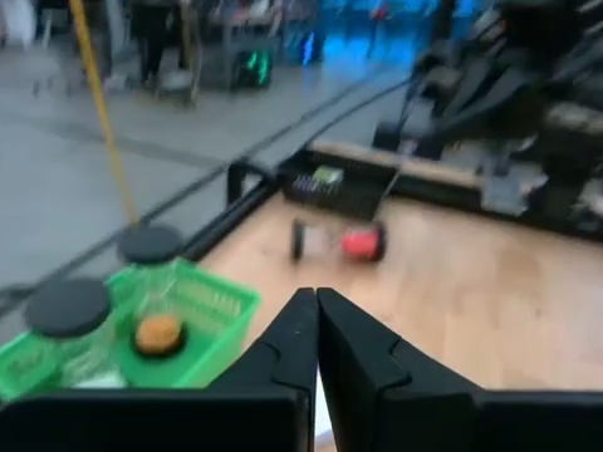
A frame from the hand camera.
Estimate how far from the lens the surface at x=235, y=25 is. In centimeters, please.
Depth: 421.1 centimeters.
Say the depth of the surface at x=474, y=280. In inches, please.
Around 17.5 inches.
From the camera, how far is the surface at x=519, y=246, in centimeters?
51.2 centimeters or so.
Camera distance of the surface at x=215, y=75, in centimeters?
441.1 centimeters, roughly.
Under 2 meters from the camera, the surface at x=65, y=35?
no
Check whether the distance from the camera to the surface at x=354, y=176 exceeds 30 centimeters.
yes
